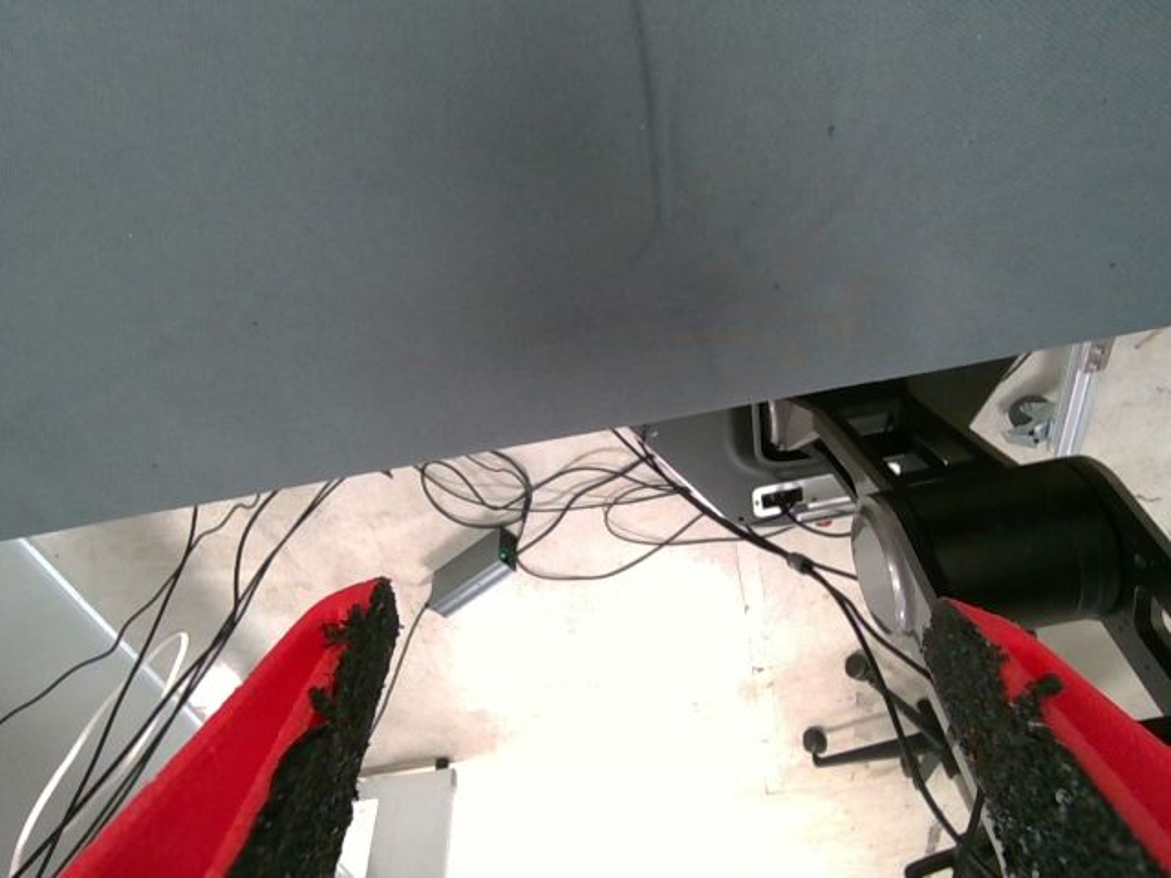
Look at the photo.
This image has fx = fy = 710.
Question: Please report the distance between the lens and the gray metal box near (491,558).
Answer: 141.3 cm

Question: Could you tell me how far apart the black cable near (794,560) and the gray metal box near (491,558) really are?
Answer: 81.2 cm

